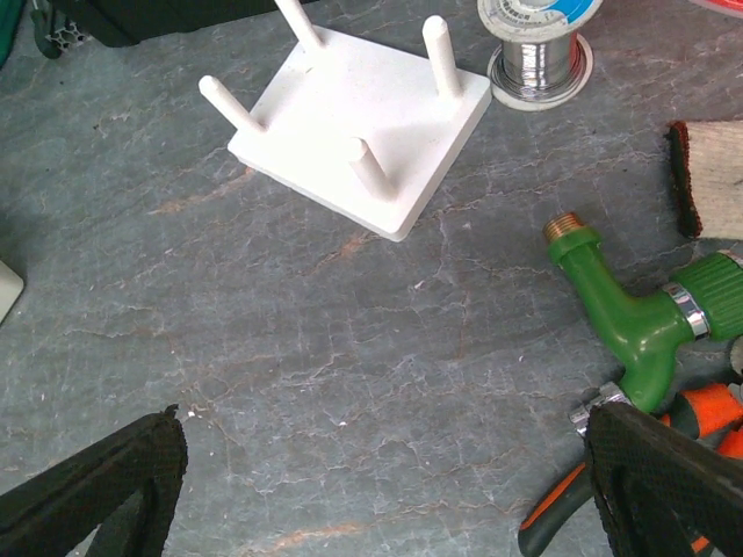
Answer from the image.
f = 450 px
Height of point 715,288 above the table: 3.3 centimetres.
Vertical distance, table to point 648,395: 1.9 centimetres.
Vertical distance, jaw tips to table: 16.8 centimetres.
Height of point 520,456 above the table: 0.0 centimetres.
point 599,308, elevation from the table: 2.1 centimetres.
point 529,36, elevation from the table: 6.0 centimetres.
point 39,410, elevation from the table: 0.0 centimetres.
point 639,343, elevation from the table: 2.3 centimetres.
